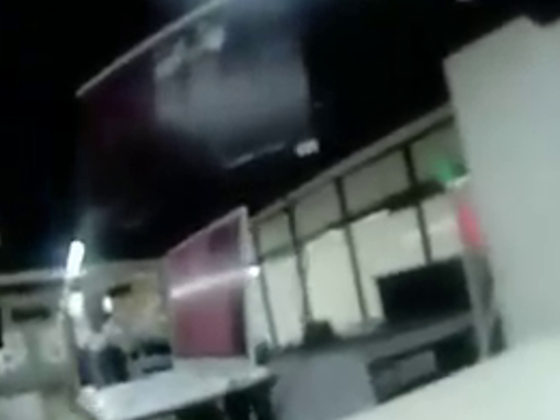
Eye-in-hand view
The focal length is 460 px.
> The spot at x=343, y=246 further away than the spot at x=518, y=339? Answer yes or no.
yes
> In this picture, how far from the camera is the spot at x=537, y=298? Roughly is fine. Answer in a sentence.
Looking through the camera, the spot at x=537, y=298 is about 2.5 m away.
> Which is farther away in this picture, the spot at x=207, y=100 or the spot at x=360, y=287? Answer in a sentence.
In terms of distance to the camera, between the spot at x=207, y=100 and the spot at x=360, y=287 the larger belongs to the spot at x=360, y=287.
> Estimate the camera's range to the spot at x=500, y=330. Roughly is fine. Answer in a sentence.
Looking through the camera, the spot at x=500, y=330 is about 2.6 m away.
> The spot at x=300, y=406 is how far from the camera? Roughly is fine. Answer in a sentence.
The z-distance from the camera to the spot at x=300, y=406 is 2.6 m.
> Q: distance between the spot at x=537, y=298 and the spot at x=207, y=100? Roughly is fine. Answer in a sentence.
Measured in 3D, the distance from the spot at x=537, y=298 to the spot at x=207, y=100 is 2.5 m.
> Tell me how far it is between the spot at x=500, y=330 and the spot at x=360, y=287. Roughly is fine. Answer in a sentence.
The estimated distance from the spot at x=360, y=287 to the spot at x=500, y=330 is 2.0 m.
> For the log: distance between the spot at x=518, y=339 and the spot at x=343, y=246? Roughly is fine. Answer in a sentence.
The segment joining the spot at x=518, y=339 and the spot at x=343, y=246 has a length of 2.4 m.
